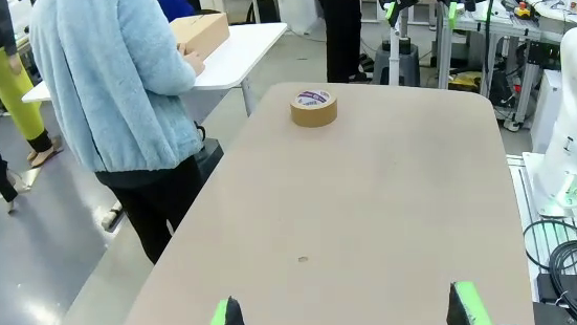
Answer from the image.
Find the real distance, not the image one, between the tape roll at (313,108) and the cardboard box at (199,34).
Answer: 67 centimeters.
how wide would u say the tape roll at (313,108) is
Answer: 11 centimeters.
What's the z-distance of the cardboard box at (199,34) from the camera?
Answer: 122 centimeters.
